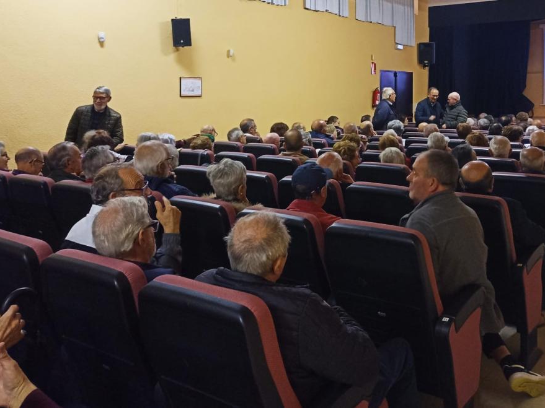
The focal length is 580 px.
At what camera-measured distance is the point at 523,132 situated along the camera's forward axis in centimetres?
675

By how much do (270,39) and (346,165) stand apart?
628 cm

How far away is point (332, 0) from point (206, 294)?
1062 cm

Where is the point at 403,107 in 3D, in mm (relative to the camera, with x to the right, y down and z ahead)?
(3208, -2373, 14106)

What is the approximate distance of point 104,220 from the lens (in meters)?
2.06

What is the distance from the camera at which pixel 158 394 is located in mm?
1824

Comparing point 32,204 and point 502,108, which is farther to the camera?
point 502,108

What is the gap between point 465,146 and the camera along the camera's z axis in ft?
13.4

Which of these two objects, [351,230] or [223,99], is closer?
[351,230]

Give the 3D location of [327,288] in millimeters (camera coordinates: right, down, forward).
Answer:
(240, 368, 2515)

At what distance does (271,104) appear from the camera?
10282mm

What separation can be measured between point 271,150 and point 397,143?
1281 mm

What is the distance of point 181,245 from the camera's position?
291 centimetres

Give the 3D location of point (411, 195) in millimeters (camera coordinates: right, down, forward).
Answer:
(639, -40, 2645)

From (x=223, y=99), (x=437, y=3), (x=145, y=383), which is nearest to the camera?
(x=145, y=383)

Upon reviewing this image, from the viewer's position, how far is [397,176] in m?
3.71

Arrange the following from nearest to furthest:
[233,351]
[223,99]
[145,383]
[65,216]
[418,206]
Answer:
1. [233,351]
2. [145,383]
3. [418,206]
4. [65,216]
5. [223,99]

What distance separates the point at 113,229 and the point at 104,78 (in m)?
6.18

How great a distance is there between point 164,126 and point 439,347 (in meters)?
7.04

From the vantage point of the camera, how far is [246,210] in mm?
2523

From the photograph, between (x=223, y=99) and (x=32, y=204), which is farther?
(x=223, y=99)

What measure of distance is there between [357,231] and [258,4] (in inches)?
329

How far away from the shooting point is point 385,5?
1274cm
